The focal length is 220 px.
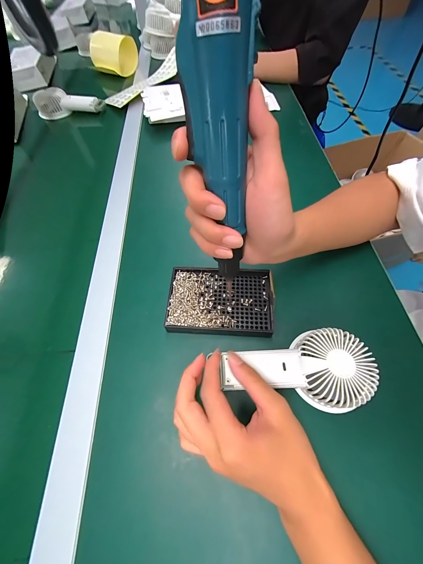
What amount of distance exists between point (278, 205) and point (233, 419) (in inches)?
6.75

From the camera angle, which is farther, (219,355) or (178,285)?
(178,285)

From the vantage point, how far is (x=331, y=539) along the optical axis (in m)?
0.163

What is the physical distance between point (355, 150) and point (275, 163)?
1.142 meters

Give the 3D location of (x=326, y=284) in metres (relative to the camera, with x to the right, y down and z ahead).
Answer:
(0.166, 0.003, 0.320)

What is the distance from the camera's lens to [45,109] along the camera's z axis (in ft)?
1.868

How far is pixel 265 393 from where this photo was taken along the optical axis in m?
0.196

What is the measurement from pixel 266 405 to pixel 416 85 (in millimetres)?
2754

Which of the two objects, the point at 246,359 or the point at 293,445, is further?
the point at 246,359

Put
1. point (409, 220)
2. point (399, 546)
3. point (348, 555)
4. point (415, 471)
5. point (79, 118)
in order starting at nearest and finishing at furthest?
point (348, 555) < point (399, 546) < point (415, 471) < point (409, 220) < point (79, 118)

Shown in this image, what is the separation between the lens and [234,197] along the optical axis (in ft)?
0.556

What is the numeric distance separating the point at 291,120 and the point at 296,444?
0.617 meters

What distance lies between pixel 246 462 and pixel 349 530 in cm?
9.8

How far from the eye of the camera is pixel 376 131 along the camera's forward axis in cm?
164.2

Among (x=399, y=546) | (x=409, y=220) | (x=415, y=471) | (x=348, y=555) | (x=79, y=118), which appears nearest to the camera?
(x=348, y=555)

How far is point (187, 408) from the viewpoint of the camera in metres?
0.195

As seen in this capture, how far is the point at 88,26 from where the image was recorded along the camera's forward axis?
0.942 m

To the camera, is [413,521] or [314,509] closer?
[314,509]

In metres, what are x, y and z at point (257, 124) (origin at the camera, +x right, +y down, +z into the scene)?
(0.030, -0.105, 0.148)

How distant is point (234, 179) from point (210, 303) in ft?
0.565

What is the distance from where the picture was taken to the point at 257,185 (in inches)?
6.56

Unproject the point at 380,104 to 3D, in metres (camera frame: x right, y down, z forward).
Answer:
(1.364, -1.430, 1.788)

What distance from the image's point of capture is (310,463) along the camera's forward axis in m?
0.182
